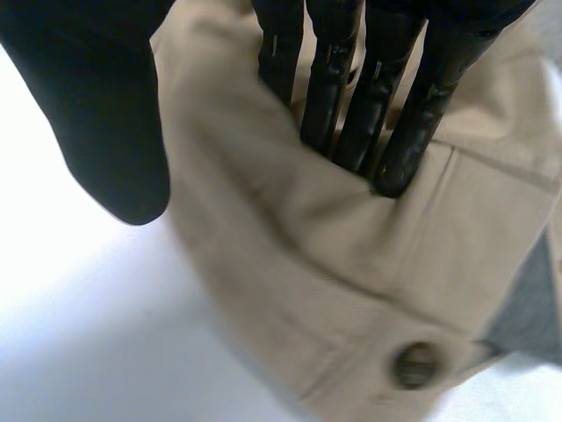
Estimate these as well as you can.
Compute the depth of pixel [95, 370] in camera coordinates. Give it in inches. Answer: Around 6.7 in.
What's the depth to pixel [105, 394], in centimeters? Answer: Roughly 16.8 cm.
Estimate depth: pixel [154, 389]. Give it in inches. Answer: Maybe 6.8 in.
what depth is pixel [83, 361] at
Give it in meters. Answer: Roughly 0.169 m.
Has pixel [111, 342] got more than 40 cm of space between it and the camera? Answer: no
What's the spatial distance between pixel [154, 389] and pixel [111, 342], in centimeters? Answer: Close to 3.2 cm.
